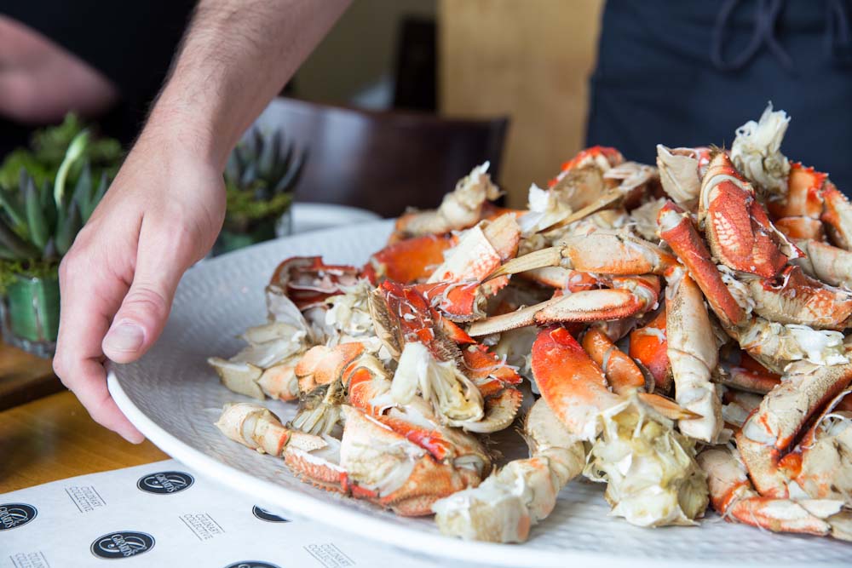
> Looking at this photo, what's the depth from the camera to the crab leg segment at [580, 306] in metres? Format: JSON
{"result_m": 0.662}
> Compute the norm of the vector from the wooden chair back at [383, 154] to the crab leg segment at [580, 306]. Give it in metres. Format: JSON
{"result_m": 0.805}
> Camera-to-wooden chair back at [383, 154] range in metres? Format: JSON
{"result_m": 1.441}
